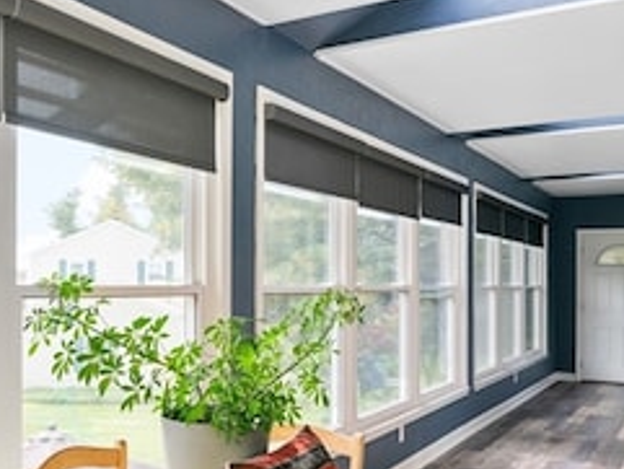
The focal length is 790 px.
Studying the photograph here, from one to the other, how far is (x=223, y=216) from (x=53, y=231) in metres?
0.95

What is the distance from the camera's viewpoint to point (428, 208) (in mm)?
6054

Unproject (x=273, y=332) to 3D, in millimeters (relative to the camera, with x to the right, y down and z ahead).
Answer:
(-98, 243, 1913)

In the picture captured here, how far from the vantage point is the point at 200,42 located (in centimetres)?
330

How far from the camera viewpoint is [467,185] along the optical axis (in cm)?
714

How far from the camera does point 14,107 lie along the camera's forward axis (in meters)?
2.30

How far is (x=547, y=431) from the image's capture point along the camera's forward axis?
284 inches

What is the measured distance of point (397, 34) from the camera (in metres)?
4.07

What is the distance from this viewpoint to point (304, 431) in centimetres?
208

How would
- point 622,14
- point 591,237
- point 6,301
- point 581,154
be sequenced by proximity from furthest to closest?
point 591,237, point 581,154, point 622,14, point 6,301

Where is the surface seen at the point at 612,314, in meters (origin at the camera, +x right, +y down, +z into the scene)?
(3.89, 1.10, 10.78)

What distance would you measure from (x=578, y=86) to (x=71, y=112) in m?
3.67

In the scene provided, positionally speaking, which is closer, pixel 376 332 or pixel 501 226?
pixel 376 332

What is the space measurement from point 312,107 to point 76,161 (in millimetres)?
1845

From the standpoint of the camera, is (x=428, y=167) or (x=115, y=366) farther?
(x=428, y=167)

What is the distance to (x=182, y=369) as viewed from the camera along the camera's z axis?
6.09 ft

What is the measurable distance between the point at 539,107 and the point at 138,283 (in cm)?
373

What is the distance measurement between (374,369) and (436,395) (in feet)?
3.99

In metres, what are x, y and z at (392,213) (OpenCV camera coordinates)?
(0.51, -0.12, 5.36)

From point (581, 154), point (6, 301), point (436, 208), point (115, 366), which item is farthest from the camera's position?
point (581, 154)

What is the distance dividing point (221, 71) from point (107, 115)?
32.4 inches

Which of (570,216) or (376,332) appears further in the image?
(570,216)

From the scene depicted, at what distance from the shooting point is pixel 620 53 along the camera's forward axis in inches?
182
